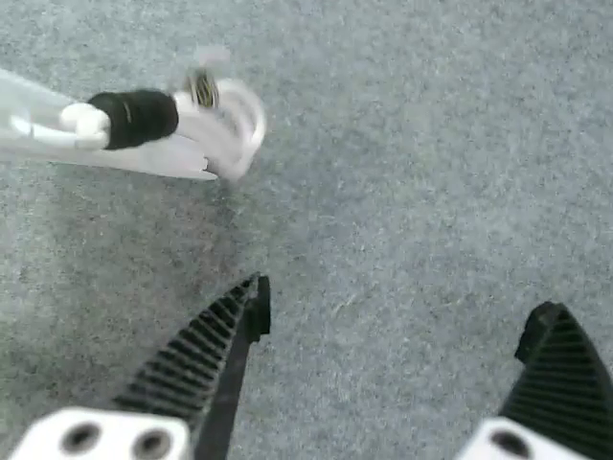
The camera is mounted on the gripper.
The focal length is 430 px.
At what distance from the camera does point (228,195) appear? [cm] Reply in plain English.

Approximately 30.2 centimeters.

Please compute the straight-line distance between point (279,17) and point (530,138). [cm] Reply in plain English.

Best guess: 21.2 centimeters.

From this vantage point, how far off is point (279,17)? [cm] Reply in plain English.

Its depth is about 33.7 centimeters.

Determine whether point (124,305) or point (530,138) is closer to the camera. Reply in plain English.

Point (124,305) is closer to the camera.

